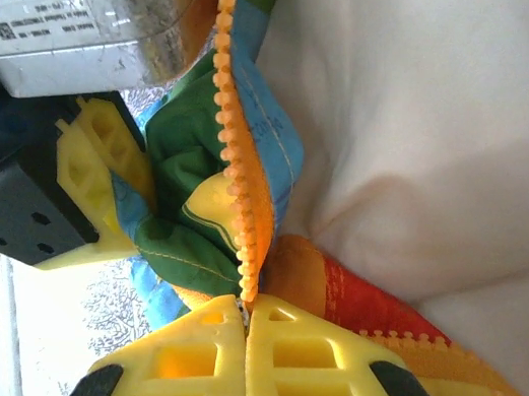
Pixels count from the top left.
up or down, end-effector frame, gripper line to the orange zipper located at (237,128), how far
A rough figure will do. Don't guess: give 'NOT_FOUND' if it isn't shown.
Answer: 4 cm up
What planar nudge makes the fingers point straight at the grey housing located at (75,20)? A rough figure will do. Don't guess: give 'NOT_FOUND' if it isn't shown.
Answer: 3 cm to the left, then 7 cm up
